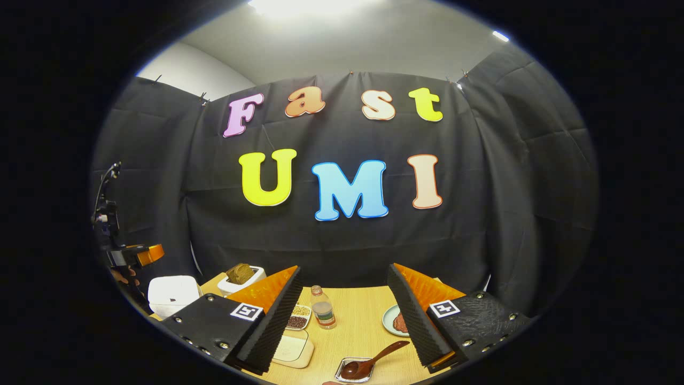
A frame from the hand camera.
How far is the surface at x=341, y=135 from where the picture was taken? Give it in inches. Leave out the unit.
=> 31.2
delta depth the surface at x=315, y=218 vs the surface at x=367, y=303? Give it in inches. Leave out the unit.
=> 9.8
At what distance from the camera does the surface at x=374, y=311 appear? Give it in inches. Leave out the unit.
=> 18.5
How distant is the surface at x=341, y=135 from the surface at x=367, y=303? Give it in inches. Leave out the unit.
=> 33.4
